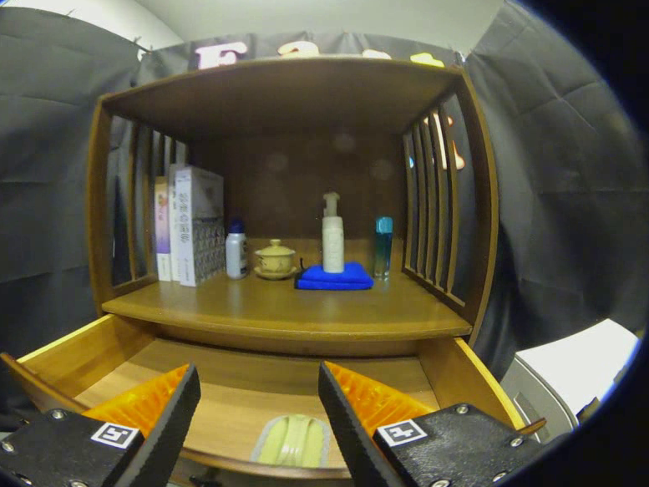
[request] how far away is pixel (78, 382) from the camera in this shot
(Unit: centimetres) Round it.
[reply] About 21 cm
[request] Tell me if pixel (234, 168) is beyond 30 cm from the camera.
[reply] Yes
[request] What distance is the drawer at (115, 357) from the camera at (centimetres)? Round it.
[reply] About 30 cm
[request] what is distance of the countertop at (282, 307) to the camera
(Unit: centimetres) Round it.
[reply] About 38 cm
